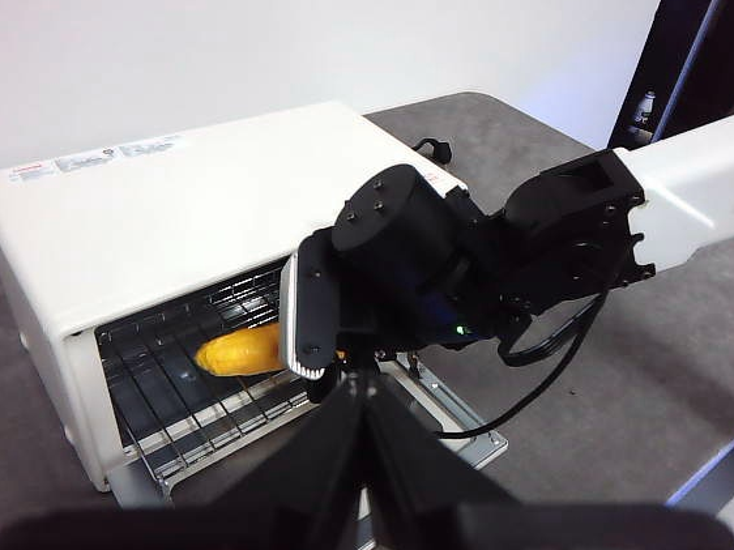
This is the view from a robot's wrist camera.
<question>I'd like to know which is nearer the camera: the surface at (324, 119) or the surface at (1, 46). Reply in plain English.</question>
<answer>That's the surface at (324, 119).</answer>
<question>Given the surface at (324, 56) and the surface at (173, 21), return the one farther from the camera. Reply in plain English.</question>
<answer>The surface at (324, 56), I'd say.</answer>
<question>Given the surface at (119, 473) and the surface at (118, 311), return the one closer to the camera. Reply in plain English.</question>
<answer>The surface at (118, 311) is nearer.</answer>
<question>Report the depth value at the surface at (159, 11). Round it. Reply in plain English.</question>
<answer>Around 31 inches.</answer>
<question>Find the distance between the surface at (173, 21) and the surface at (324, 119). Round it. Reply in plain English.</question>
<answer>14 inches or so.</answer>
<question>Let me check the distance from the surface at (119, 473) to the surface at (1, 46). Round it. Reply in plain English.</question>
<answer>My estimate is 21 inches.</answer>
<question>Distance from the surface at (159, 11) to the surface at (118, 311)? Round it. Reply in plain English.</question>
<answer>Looks like 22 inches.</answer>
